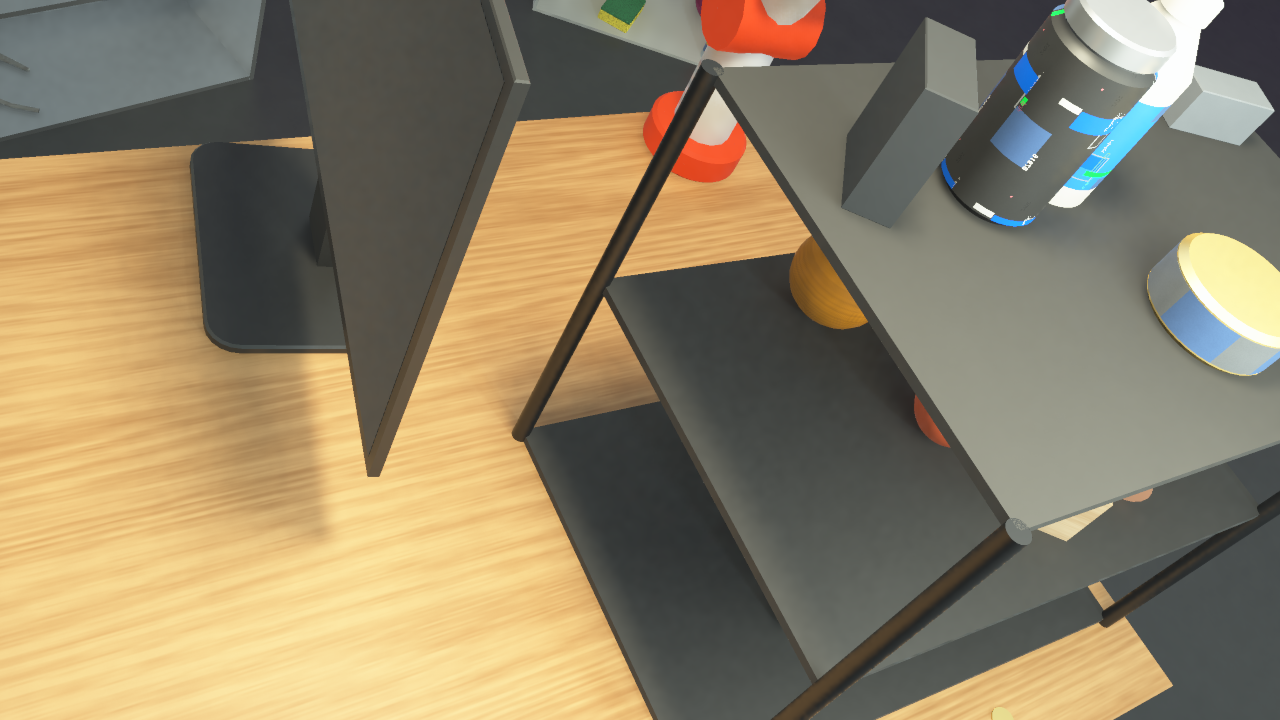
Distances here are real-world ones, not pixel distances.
- Report the point-to-point distance between the point at (643, 93) and the point at (243, 157). Tell me briefly.
- Straight line: 1.505 meters.
- If I'm looking through this camera, how far away is the box @ (1219, 107)? Tell me briefly.
- The camera is 0.827 meters from the box @ (1219, 107).
- Estimate how far from the lens the can @ (1219, 303) is. Tell me briefly.
- Depth: 0.655 meters.
- Is the jar @ (1057, 106) less than 0.27 meters from the camera?
- Nope.
